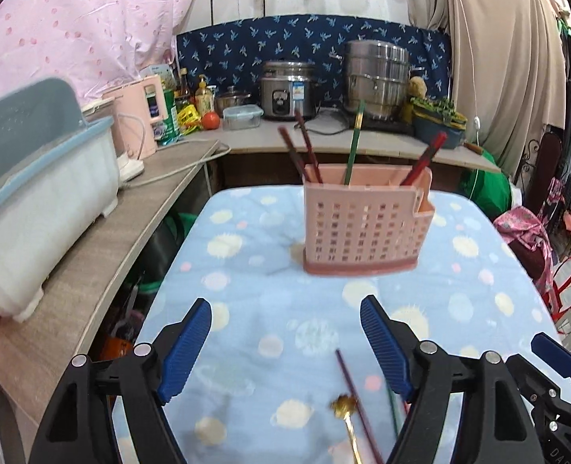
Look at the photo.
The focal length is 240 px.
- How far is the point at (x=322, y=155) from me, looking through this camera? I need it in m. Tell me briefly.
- Seen from the camera, the point at (x=322, y=155) lies at a depth of 0.799 m.
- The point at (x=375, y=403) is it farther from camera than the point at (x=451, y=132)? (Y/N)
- N
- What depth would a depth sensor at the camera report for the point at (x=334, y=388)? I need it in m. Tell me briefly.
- The point at (x=334, y=388) is at a depth of 0.224 m.
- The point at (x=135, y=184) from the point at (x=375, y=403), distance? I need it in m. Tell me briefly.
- Between the point at (x=135, y=184) and the point at (x=375, y=403), the distance is 0.606 m.
